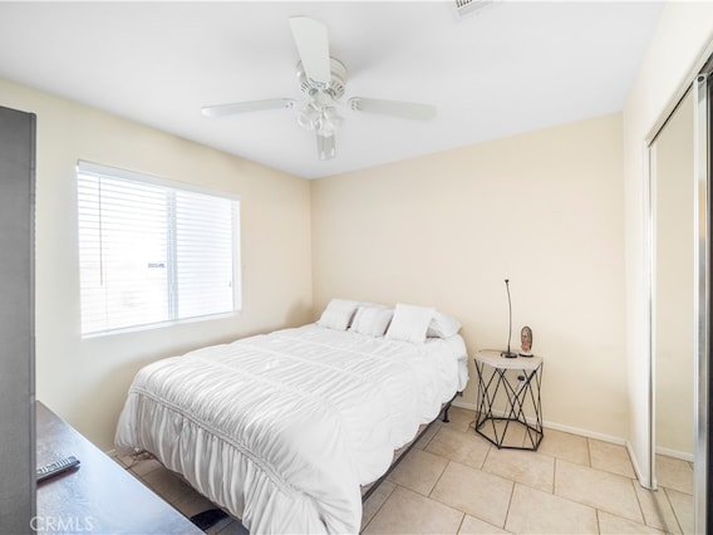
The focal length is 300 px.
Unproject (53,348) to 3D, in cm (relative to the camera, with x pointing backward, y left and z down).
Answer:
(-205, 196, 53)

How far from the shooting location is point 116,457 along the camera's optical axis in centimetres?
224

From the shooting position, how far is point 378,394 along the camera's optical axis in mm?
1653

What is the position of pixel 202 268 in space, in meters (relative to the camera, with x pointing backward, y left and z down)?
(-2.95, 1.46, 0.01)

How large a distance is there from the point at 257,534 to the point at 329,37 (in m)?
2.23

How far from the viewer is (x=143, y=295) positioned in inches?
99.5

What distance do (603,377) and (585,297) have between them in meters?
0.63

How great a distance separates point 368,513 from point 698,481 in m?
1.51

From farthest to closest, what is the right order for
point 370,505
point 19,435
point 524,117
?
point 524,117
point 370,505
point 19,435

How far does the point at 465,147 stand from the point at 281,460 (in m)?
2.86

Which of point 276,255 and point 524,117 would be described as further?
point 276,255

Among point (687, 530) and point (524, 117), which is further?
point (524, 117)

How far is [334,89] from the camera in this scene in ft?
5.44

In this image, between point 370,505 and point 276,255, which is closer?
point 370,505

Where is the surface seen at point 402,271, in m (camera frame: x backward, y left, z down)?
(-3.25, -0.51, 0.05)

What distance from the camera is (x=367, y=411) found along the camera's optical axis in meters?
1.53

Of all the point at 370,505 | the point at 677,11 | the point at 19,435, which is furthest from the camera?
the point at 370,505

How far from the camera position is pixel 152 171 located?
2.53m

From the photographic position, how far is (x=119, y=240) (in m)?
2.38

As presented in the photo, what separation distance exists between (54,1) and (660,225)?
10.0 ft

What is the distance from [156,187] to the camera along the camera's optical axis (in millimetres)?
2612

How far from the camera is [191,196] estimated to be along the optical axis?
2.87 meters

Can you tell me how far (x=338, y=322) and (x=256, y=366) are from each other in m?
1.23
